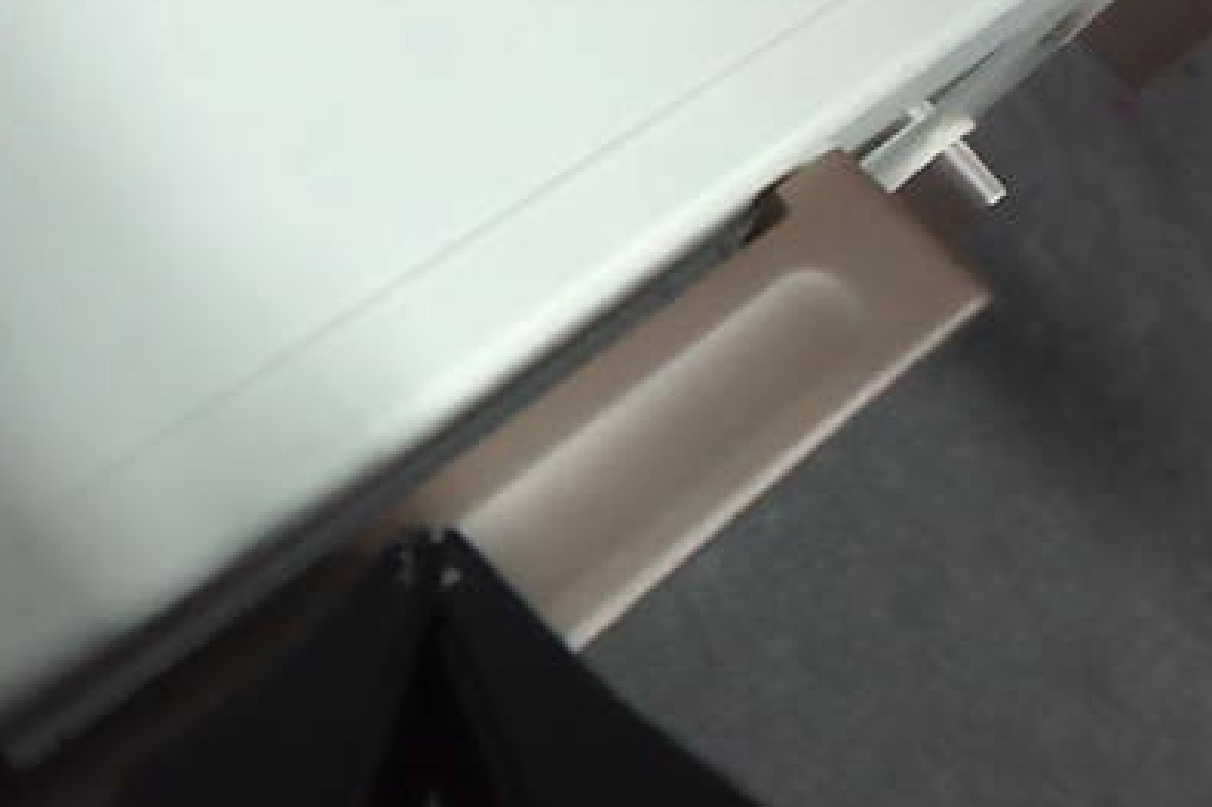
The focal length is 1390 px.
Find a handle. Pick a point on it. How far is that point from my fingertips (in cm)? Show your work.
Where the fingertips would meet: at (439, 634), depth ≈ 12.3 cm
Handle: at (747, 391), depth ≈ 15.5 cm
Forward = object depth - fingertip depth = 15.5 - 12.3 = 3.2 cm
Right of the fingertips ≈ 3.5 cm
Down from the fingertips ≈ -1.9 cm
Straight-line distance = sqrt(forward^2 + right^2 + down^2) = sqrt(3.2^2 + 3.5^2 + (-1.9)^2) = 5.1 cm
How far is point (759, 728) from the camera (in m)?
0.34
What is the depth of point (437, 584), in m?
0.12
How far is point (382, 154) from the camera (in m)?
0.14
